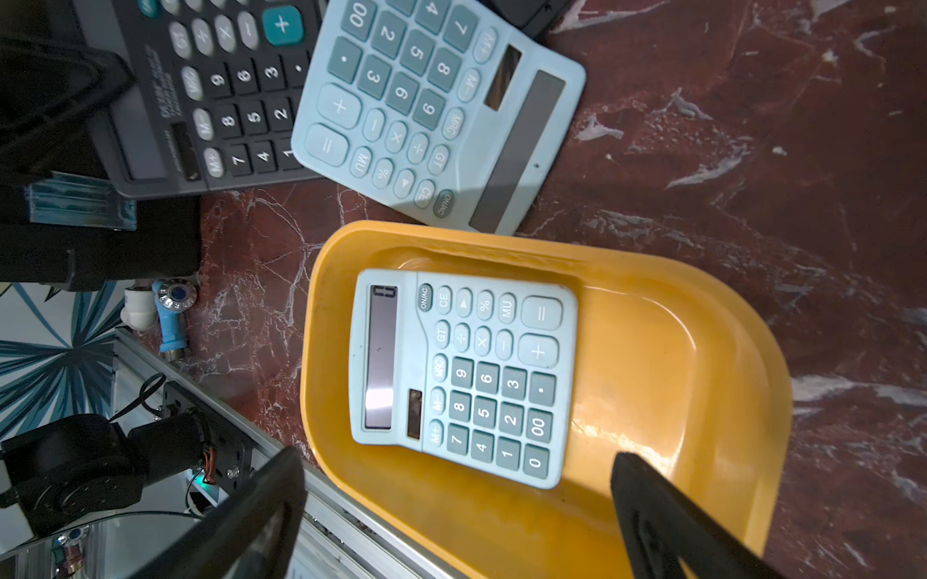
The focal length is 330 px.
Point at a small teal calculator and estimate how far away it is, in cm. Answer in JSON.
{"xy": [439, 103], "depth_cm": 20.2}
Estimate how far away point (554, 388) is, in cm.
19.1
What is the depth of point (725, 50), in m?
0.17
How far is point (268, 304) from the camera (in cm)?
35.5
